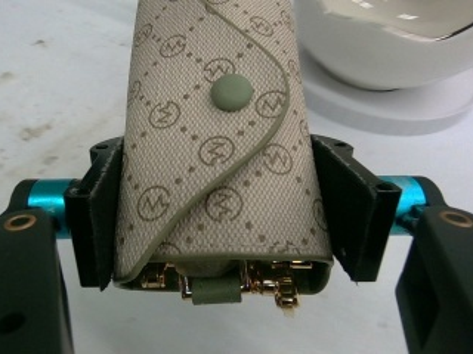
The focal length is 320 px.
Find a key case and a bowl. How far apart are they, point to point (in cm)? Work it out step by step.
Key case: pixel (219, 148), depth ≈ 8.7 cm
Bowl: pixel (396, 37), depth ≈ 17.6 cm
Offset across the image ≈ 12.6 cm
Depth offset = 17.6 − 8.7 = 8.9 cm
Total distance = √(offset across the image² + depth offset²) = √(12.6² + 8.9²) = 15.4 cm
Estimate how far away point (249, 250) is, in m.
0.080
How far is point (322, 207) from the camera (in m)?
0.091
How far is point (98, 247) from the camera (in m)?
0.079
